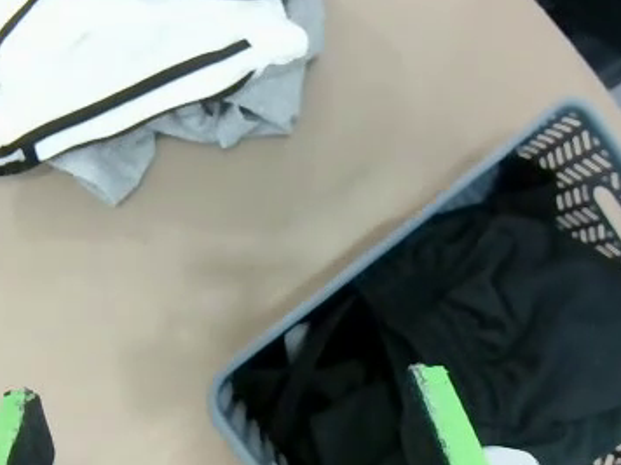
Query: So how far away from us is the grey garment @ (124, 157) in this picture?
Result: 0.441 m
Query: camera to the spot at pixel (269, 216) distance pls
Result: 0.471 m
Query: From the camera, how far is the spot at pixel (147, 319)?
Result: 0.450 m
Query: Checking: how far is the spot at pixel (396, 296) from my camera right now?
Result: 0.382 m
